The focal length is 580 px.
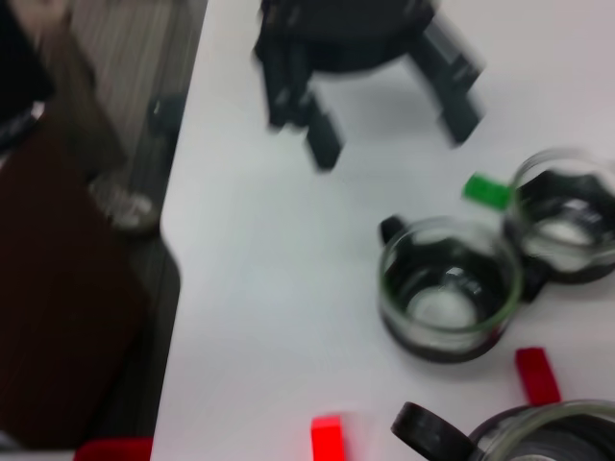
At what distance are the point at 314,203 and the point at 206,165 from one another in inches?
3.73

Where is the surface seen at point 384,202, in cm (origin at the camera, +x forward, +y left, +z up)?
(41.1, -5.0, 2.2)

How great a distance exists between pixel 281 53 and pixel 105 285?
2.705 ft

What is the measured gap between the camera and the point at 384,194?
41.5 centimetres

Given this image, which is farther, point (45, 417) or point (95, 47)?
point (95, 47)

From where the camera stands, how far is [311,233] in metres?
0.403

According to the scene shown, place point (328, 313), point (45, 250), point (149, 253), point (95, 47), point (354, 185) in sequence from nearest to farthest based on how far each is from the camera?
point (328, 313) → point (354, 185) → point (45, 250) → point (149, 253) → point (95, 47)

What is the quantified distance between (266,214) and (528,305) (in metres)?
0.184

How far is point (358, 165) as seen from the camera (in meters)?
0.433

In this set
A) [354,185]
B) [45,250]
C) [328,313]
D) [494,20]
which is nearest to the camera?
[328,313]

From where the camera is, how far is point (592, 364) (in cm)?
33.0

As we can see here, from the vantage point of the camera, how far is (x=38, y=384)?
89.9 centimetres

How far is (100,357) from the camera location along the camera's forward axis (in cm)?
105.7

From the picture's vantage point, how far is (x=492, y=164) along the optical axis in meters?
0.419

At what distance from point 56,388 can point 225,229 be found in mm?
686

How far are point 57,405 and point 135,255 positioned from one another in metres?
0.448

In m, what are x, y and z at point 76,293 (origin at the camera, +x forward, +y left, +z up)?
(0.952, 0.385, -0.098)

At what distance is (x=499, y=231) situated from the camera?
0.386 meters

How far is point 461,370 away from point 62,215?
73.4 cm

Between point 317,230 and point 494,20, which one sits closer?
point 317,230

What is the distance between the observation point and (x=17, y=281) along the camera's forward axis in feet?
2.675

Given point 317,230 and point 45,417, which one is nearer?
point 317,230

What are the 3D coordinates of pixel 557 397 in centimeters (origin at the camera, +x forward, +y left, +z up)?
(31.1, -12.9, -8.7)
